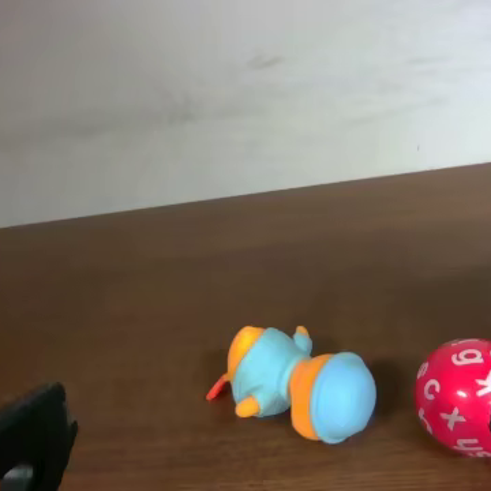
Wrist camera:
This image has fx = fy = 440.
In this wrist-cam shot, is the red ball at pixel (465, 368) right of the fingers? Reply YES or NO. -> YES.
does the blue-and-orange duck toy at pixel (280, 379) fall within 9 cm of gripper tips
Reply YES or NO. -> NO.
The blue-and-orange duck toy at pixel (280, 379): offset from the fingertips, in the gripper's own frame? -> 0.4 cm left / 12.7 cm down / 14.4 cm forward.
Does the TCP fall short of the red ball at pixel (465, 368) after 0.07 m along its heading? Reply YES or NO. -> YES.
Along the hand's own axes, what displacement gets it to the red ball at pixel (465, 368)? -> 9.7 cm right / 9.2 cm down / 11.5 cm forward.
